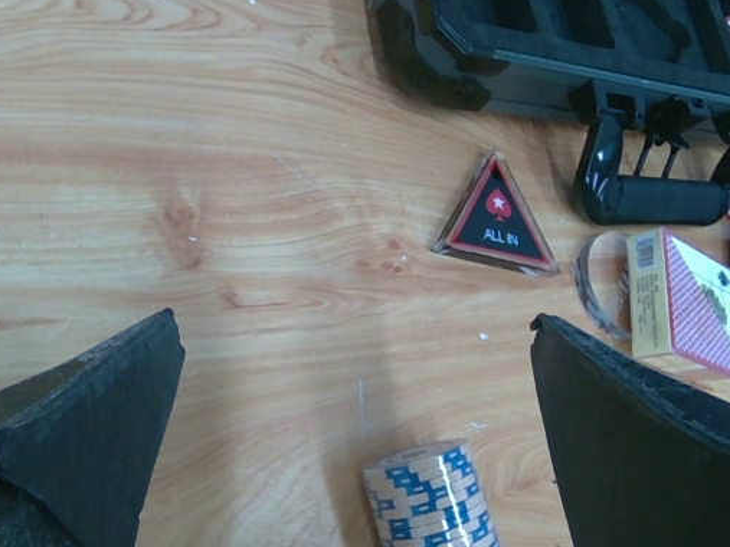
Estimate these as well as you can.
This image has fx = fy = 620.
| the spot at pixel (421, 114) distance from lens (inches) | 12 |
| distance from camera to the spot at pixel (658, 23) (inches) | 14 |
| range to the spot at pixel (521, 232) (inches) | 12 |
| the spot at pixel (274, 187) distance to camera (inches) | 10 |
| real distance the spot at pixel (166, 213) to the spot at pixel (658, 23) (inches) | 12 |
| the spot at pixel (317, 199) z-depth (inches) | 10 |
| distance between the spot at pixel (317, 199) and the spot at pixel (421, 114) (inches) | 3 |
